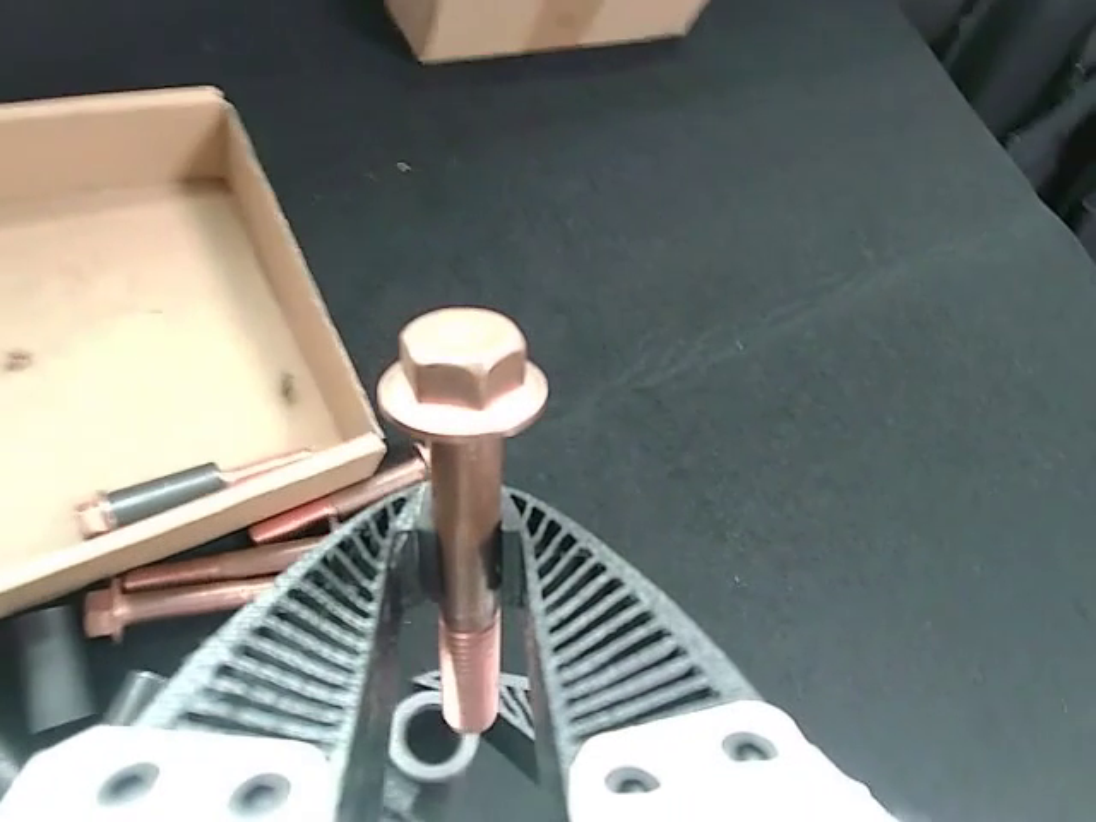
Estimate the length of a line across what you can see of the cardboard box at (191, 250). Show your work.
Actual span ≈ 16.3 cm
Edge pixels: (191, 89), (191, 545)
Span in the image = 545 - 89 = 456 px
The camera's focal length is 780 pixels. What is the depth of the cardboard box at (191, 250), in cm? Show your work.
Depth = focal length * actual span / span in the image = 780 * 16.3 / 456 = 27.9 cm
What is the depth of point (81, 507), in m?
0.25
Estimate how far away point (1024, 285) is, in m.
0.51
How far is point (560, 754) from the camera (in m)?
0.08
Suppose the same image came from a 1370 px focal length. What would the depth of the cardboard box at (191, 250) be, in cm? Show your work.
Depth = focal length * actual span / span in the image = 1370 * 16.3 / 456 = 49.0 cm
